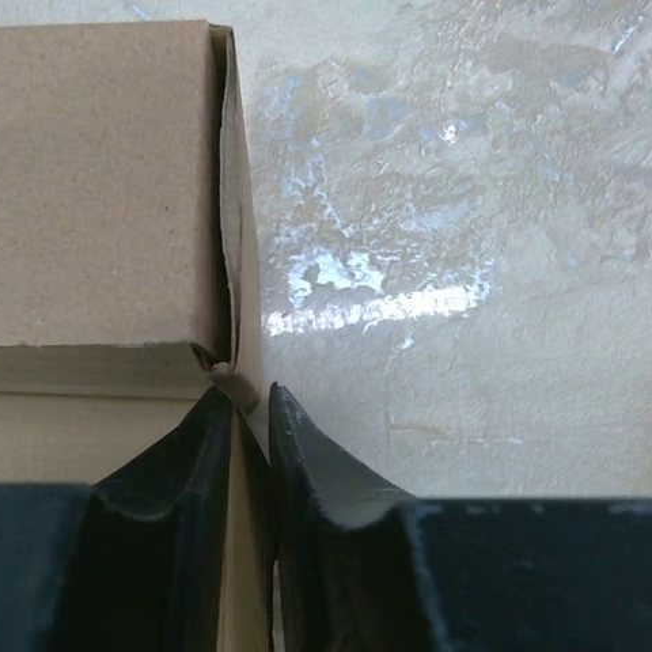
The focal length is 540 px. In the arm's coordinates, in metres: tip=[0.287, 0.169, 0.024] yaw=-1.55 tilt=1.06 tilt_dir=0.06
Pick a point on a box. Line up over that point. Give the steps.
Box: pixel (31, 237)
Going straight down, the gripper lands at: (247, 398)
Error right in the picture ≈ -0.033 m
Error up in the picture ≈ 0.025 m
Picture right, in the arm's axes = (cos(yaw), sin(yaw)) = (cos(-1.55), sin(-1.55)) = (0.021, -1.000)
Picture up, in the arm's axes = (-sin(yaw), cos(yaw)) = (1.000, 0.021)
Move = error right × picture right + error up × picture up = -0.033 × (0.021, -1.000) + 0.025 × (1.000, 0.021) = (0.024, 0.034) m
Target = tip + move = (0.287, 0.169) + (0.024, 0.034) = (0.311, 0.203) m
Distance to move = √(0.024² + 0.034²) = 0.042 m
Already lined up (within 0.02 m)? 0.042 ≥ 0.02, so no
